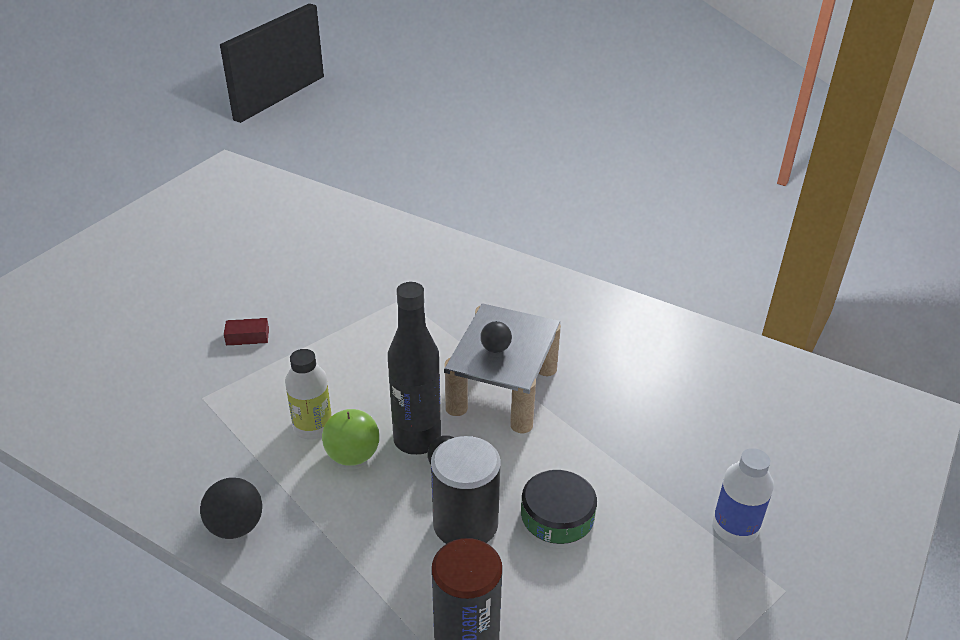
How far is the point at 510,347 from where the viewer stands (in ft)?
3.729

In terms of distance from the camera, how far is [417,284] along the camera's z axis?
0.983m

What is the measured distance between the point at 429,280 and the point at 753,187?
6.726ft

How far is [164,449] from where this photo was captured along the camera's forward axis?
1.100 meters

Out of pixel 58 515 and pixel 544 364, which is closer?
pixel 544 364

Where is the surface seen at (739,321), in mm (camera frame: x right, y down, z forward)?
(734, 4, 2525)

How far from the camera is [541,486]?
3.328ft

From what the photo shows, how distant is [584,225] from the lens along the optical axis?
9.530 feet

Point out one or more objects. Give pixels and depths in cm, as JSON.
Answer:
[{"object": "can", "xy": [465, 489], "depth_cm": 92.0}]

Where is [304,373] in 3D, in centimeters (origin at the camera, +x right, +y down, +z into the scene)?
(-20.8, 6.4, 106.0)

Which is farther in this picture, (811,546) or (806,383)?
(806,383)

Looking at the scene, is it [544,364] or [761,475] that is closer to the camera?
[761,475]

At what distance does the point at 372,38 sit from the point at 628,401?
333.5cm

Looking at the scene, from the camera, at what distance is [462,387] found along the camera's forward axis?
1.121 m

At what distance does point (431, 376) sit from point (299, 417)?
0.186 m

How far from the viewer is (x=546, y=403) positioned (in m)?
1.170

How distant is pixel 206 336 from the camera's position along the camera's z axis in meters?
1.268

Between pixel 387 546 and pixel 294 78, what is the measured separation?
2.973 m
